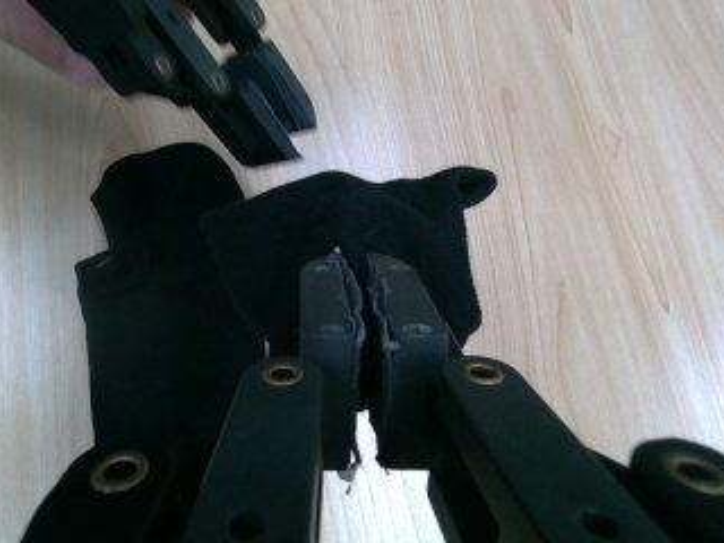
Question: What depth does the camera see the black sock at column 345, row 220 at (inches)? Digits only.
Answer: 3.9

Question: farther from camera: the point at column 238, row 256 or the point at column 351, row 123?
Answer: point at column 351, row 123

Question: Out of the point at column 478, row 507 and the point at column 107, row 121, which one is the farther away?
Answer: point at column 107, row 121

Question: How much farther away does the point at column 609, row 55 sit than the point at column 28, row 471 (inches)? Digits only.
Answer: 4.5

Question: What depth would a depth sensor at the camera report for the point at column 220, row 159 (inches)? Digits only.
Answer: 9.6

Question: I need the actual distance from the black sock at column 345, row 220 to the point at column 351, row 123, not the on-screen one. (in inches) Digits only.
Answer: 7.3

